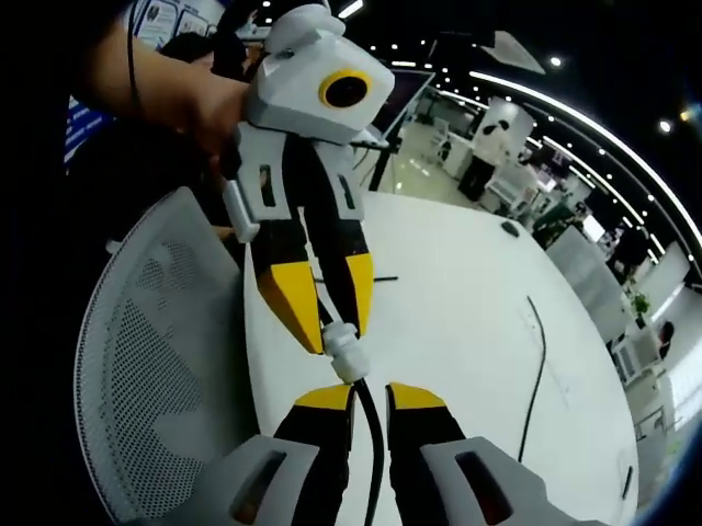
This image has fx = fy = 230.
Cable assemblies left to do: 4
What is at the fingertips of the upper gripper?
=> A small white fitting
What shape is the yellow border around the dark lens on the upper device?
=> A round ring
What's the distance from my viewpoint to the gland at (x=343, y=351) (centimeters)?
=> Looks like 11.1 cm.
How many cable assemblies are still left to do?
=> 4 cable assemblies
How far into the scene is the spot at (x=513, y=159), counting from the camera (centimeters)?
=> Roughly 231.7 cm from the viewpoint.
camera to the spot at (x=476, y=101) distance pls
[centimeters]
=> Roughly 434.0 cm from the viewpoint.
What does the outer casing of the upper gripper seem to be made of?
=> It seems to be made of hard white plastic.
